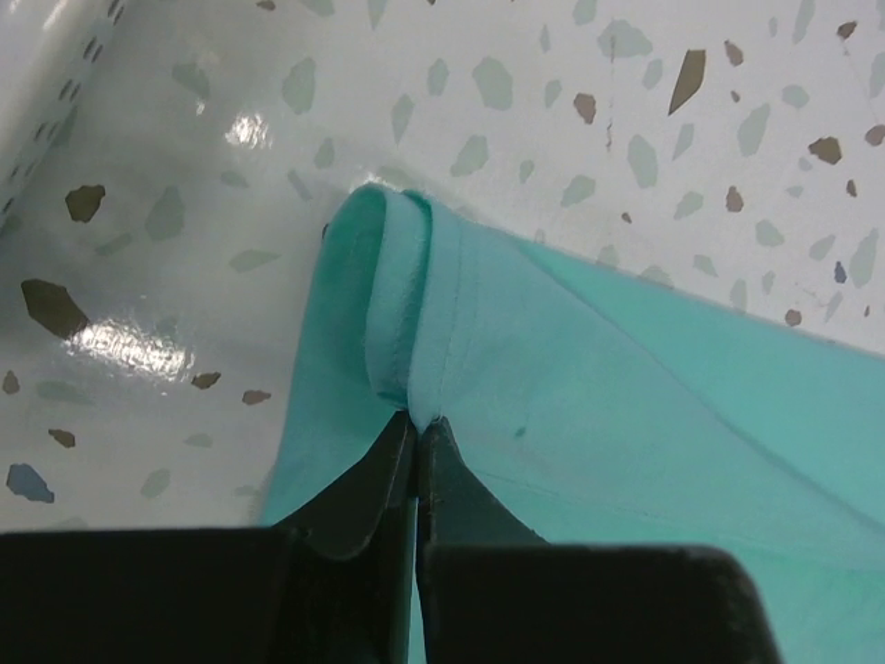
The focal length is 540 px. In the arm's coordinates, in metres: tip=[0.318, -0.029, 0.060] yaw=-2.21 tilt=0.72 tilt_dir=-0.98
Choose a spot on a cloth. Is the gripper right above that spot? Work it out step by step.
Cloth: pixel (625, 411)
Going straight down, the gripper lands at: (404, 402)
Error right in the picture ≈ 0.093 m
Error up in the picture ≈ -0.016 m
Picture right, in the arm's axes = (cos(yaw), sin(yaw)) = (cos(-2.21), sin(-2.21)) = (-0.597, -0.803)
Picture up, in the arm's axes = (-sin(yaw), cos(yaw)) = (0.803, -0.597)
Move = error right * picture right + error up * picture up = 0.093 * (-0.597, -0.803) + (-0.016) * (0.803, -0.597) = (-0.068, -0.065) m
New position = tip + move = (0.318, -0.029) + (-0.068, -0.065) = (0.250, -0.094) m
Distance to move = sqrt((-0.068)^2 + (-0.065)^2) = 0.094 m
Lined up (within 0.02 m)? 0.094 >= 0.02, so no
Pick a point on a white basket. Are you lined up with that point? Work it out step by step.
White basket: pixel (53, 40)
Going straight down, the gripper lands at: (404, 402)
Error right in the picture ≈ -0.065 m
Error up in the picture ≈ 0.077 m
Picture right, in the arm's axes = (cos(yaw), sin(yaw)) = (cos(-2.21), sin(-2.21)) = (-0.597, -0.803)
Picture up, in the arm's axes = (-sin(yaw), cos(yaw)) = (0.803, -0.597)
Move = error right * picture right + error up * picture up = -0.065 * (-0.597, -0.803) + 0.077 * (0.803, -0.597) = (0.101, 0.006) m
New position = tip + move = (0.318, -0.029) + (0.101, 0.006) = (0.419, -0.023) m
Distance to move = sqrt(0.101^2 + 0.006^2) = 0.101 m
Lined up (within 0.02 m)? 0.101 >= 0.02, so no
